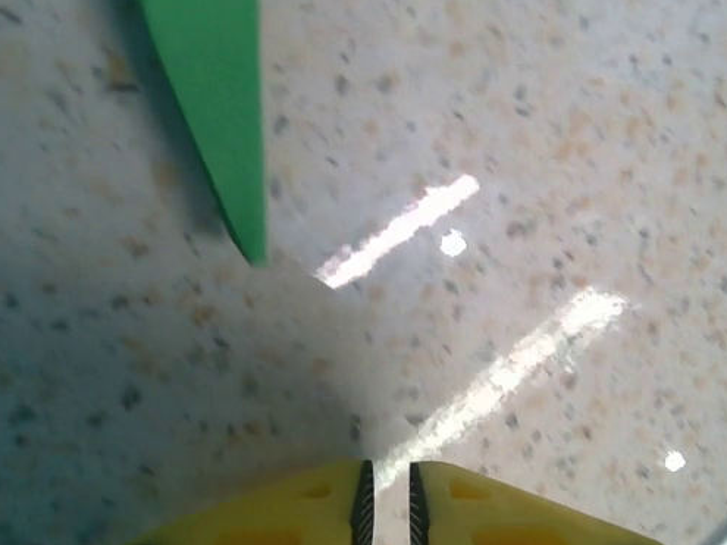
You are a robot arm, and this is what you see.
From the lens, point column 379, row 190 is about 84 mm away.
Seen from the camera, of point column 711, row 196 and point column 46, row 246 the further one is point column 711, row 196.
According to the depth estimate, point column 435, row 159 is 87 mm from the camera.
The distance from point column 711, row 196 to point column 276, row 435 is 100 mm.
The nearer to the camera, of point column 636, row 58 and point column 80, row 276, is point column 80, row 276.
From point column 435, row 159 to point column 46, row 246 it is 53 mm.
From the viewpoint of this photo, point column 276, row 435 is 89 mm away.
